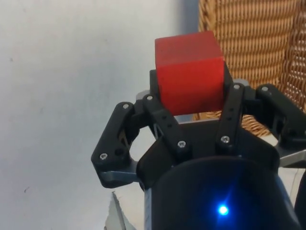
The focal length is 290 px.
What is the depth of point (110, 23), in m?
0.385
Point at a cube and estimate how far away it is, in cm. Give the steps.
Pixel: (190, 72)
Edges: (157, 77), (224, 70)
Span in the image = √((224 - 157)² + (77 - 70)²) = 67 px
Real span ≈ 4.2 cm
Depth = focal length · real span / span in the image = 290 · 4.2 / 67 = 18.2 cm
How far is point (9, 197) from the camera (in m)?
0.525
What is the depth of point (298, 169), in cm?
65.6
